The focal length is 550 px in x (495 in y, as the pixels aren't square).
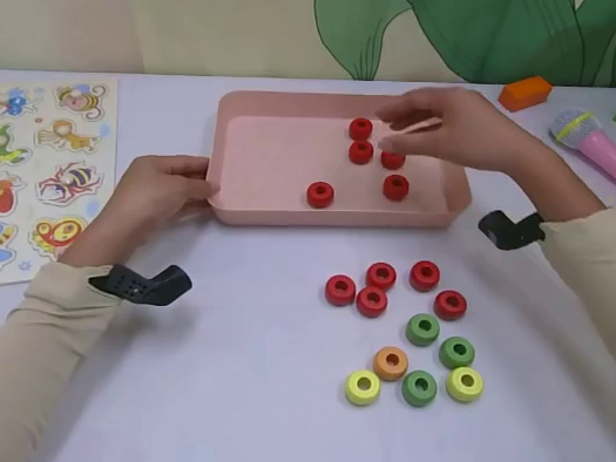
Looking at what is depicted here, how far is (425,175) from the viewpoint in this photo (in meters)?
0.62

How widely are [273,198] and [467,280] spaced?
0.712ft

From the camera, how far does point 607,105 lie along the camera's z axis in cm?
70.1

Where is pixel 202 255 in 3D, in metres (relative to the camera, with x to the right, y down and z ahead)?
(-0.102, 0.025, 0.552)

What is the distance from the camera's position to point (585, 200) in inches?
16.44

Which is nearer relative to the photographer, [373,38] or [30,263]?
[30,263]

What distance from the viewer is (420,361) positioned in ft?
1.65

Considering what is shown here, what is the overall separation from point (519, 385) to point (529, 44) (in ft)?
1.47

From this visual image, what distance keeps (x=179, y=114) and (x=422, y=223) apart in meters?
0.31

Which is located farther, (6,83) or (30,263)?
(6,83)

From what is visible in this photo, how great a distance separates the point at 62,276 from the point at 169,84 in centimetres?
35.1

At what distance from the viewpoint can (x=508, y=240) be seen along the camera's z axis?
1.569 ft

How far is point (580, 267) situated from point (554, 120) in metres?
0.35

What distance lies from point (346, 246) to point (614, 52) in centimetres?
46.0

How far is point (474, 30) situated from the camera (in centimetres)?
64.3

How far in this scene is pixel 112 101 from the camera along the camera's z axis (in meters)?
0.65

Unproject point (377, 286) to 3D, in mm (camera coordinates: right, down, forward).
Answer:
(65, 56, 525)

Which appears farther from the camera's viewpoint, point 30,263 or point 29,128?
point 29,128

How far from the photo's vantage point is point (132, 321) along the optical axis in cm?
51.2

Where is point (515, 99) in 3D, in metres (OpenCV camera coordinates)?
(0.270, -0.189, 0.690)

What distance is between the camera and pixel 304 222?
1.927 ft
